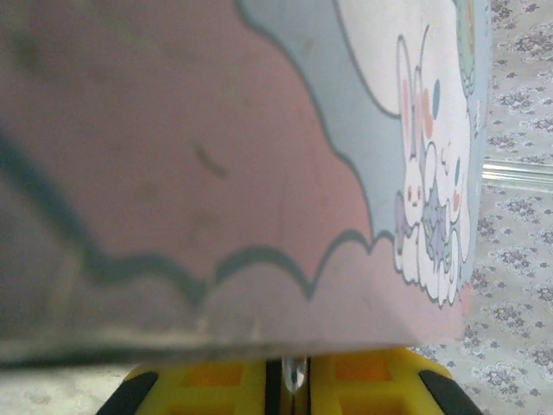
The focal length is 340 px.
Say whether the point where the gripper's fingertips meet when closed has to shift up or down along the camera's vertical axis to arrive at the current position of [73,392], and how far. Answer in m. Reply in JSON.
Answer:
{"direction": "down", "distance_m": 0.022}

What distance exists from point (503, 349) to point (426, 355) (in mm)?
134

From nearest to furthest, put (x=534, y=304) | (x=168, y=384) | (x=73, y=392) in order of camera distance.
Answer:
(x=168, y=384) → (x=73, y=392) → (x=534, y=304)

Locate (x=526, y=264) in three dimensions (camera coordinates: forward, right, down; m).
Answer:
(0.661, 0.485, 0.110)

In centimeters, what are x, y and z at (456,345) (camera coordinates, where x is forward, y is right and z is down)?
(63.9, 33.5, 26.1)

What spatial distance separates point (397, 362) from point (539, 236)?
0.786 meters

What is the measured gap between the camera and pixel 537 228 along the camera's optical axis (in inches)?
26.81

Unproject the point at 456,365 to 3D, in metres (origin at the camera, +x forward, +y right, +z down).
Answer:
(0.625, 0.328, 0.293)

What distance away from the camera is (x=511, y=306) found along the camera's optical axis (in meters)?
0.639

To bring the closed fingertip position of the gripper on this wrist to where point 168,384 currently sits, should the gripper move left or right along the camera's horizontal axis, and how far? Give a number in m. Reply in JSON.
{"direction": "left", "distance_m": 0.021}

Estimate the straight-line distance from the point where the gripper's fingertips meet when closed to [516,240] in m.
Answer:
0.762

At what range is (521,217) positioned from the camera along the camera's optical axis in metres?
0.699

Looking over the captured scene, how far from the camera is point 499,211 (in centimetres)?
71.9

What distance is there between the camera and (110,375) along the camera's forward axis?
0.116 metres

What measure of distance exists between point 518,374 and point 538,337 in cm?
7.8

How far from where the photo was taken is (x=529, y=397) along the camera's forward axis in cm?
57.3

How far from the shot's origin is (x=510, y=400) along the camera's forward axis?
0.578 metres

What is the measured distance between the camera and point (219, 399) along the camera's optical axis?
5.6cm

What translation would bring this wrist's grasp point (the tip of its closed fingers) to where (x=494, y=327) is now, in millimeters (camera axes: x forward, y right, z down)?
(540, 403, 190)

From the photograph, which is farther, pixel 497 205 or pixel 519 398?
pixel 497 205

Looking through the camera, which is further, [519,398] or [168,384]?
[519,398]

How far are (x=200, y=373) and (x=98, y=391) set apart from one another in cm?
7.6

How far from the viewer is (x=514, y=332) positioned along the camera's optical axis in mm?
619

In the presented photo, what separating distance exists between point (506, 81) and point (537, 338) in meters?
0.457

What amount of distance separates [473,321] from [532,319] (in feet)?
0.321

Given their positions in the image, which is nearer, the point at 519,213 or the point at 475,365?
the point at 475,365

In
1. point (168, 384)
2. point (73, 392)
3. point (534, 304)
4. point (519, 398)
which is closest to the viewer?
point (168, 384)
